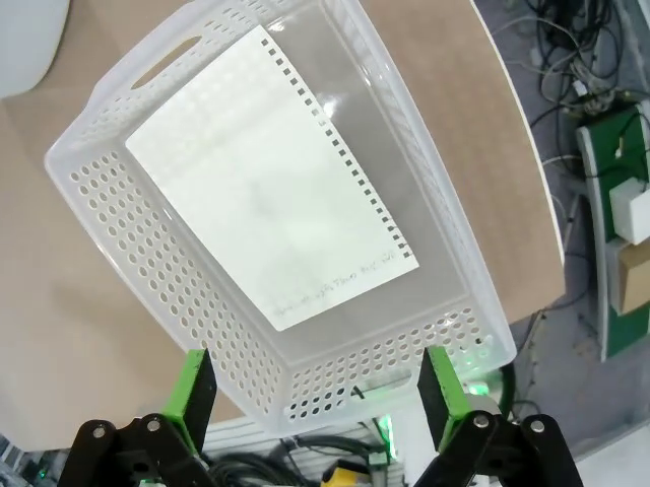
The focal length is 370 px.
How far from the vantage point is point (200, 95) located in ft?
0.773

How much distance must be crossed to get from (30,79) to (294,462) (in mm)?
750

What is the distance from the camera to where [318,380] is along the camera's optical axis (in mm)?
312

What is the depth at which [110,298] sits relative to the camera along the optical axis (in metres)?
0.332

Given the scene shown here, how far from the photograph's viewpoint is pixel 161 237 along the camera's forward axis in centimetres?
26.8

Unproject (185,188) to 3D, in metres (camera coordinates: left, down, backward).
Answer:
(0.109, -0.051, -0.270)

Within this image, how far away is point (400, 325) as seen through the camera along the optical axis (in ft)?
1.029

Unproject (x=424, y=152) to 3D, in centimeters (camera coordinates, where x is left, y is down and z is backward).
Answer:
(-5.0, -5.1, -17.6)

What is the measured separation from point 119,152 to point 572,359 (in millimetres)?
2005

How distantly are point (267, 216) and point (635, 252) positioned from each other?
4.146ft

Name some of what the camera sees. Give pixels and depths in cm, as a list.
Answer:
- white basket (111, 202): 23.1 cm
- paper (270, 177): 26.4 cm

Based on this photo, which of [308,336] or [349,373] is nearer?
[349,373]

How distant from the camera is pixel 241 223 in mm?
282

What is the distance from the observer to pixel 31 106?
24.0 cm

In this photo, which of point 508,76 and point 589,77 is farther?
point 589,77

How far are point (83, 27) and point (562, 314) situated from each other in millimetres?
1786

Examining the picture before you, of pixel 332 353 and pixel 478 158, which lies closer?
pixel 478 158

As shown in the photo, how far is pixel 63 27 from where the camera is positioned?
0.208m
